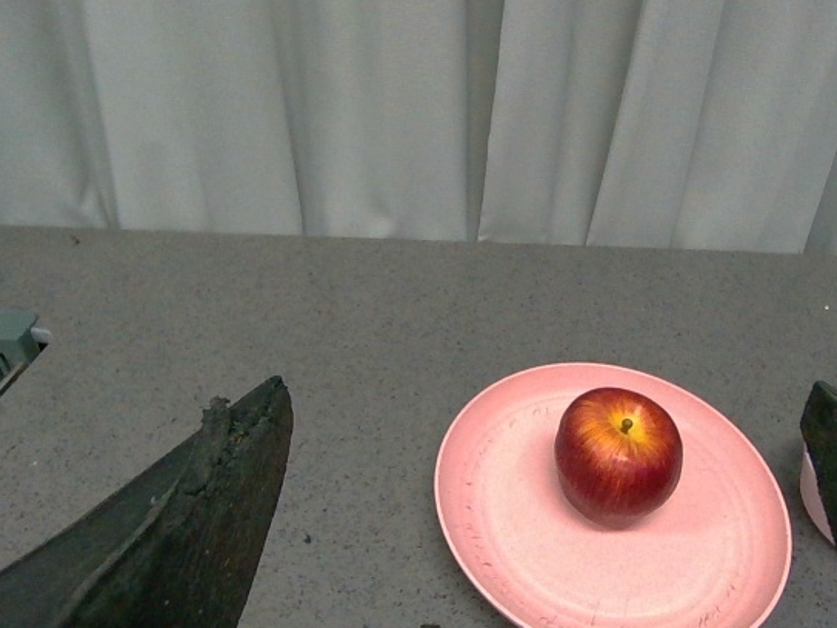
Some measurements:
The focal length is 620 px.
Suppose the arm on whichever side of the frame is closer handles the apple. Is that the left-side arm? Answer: no
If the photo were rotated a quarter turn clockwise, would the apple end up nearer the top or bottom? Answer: bottom
